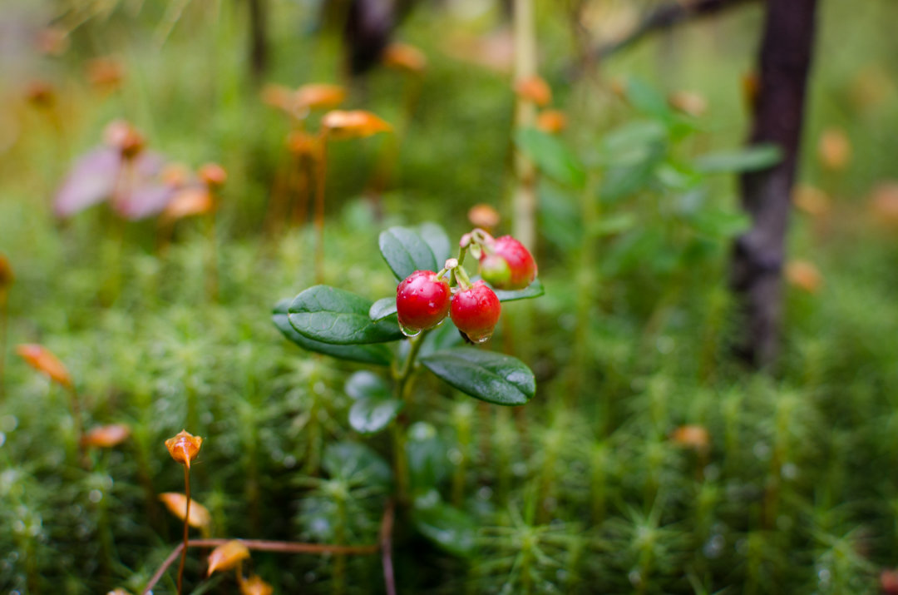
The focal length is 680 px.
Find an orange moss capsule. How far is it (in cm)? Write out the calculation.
Pixel: (352, 124)
Opposite edges: (322, 123), (392, 126)
Span in pixels = √((392 - 322)² + (126 - 123)²) = 70 px
Physical span ≈ 1.2 cm
Distance from the camera = focal length × physical span / span in pixels = 680 × 1.2 / 70 = 11.7 cm
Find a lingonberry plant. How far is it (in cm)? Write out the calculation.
Pixel: (418, 347)
Opposite edges: (418, 530), (426, 223)
Span in pixels = √((426 - 418)² + (530 - 223)²) = 307 px
Physical span ≈ 4.4 cm
Distance from the camera = focal length × physical span / span in pixels = 680 × 4.4 / 307 = 9.7 cm
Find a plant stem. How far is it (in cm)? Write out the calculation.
Pixel: (403, 421)
Opposite edges: (400, 503), (411, 338)
Span in pixels = √((411 - 400)² + (503 - 338)²) = 165 px
Physical span ≈ 2.9 cm
Distance from the camera = focal length × physical span / span in pixels = 680 × 2.9 / 165 = 12.0 cm
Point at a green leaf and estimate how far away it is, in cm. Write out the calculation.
Pixel: (328, 348)
Opposite edges: (271, 319), (389, 364)
Span in pixels = √((389 - 271)² + (364 - 319)²) = 126 px
Physical span ≈ 2.0 cm
Distance from the camera = focal length × physical span / span in pixels = 680 × 2.0 / 126 = 10.8 cm
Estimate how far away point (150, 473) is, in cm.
13.4
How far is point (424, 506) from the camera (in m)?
0.124
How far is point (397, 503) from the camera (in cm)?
12.5
